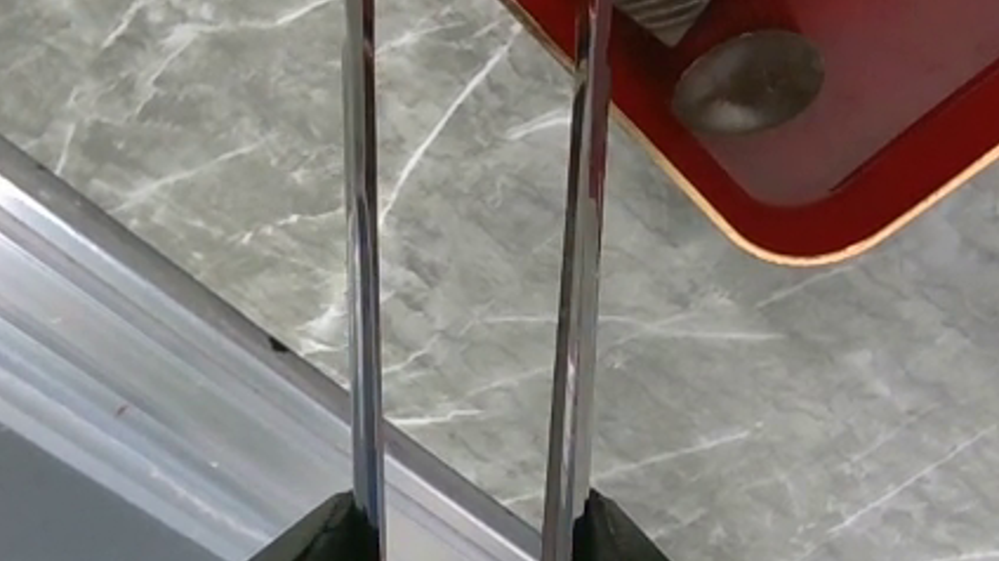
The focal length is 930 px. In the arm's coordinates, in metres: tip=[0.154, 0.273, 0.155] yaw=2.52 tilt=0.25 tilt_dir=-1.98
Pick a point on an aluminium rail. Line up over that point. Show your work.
Aluminium rail: at (38, 312)
Where the gripper would land: (516, 167)
Error right in the image ~ -0.155 m
Error up in the image ~ -0.051 m
Image right, in the arm's axes = (cos(yaw), sin(yaw)) = (cos(2.52), sin(2.52)) = (-0.813, 0.582)
Image up, in the arm's axes = (-sin(yaw), cos(yaw)) = (-0.582, -0.813)
Move = error right * image right + error up * image up = -0.155 * (-0.813, 0.582) + (-0.051) * (-0.582, -0.813) = (0.156, -0.049) m
New position = tip + move = (0.154, 0.273) + (0.156, -0.049) = (0.310, 0.224) m
Length of the move = sqrt(0.156**2 + (-0.049)**2) = 0.164 m
Lined up before the move (within 0.02 m)? 0.164 >= 0.02, so no
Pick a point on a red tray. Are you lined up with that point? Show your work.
Red tray: at (957, 5)
Where the gripper would land: (516, 167)
Error right in the image ~ 0.111 m
Error up in the image ~ 0.046 m
Image right, in the arm's axes = (cos(yaw), sin(yaw)) = (cos(2.52), sin(2.52)) = (-0.813, 0.582)
Image up, in the arm's axes = (-sin(yaw), cos(yaw)) = (-0.582, -0.813)
Move = error right * image right + error up * image up = 0.111 * (-0.813, 0.582) + 0.046 * (-0.582, -0.813) = (-0.117, 0.027) m
New position = tip + move = (0.154, 0.273) + (-0.117, 0.027) = (0.037, 0.300) m
Length of the move = sqrt((-0.117)**2 + 0.027**2) = 0.120 m
Lined up (within 0.02 m)? 0.120 >= 0.02, so no
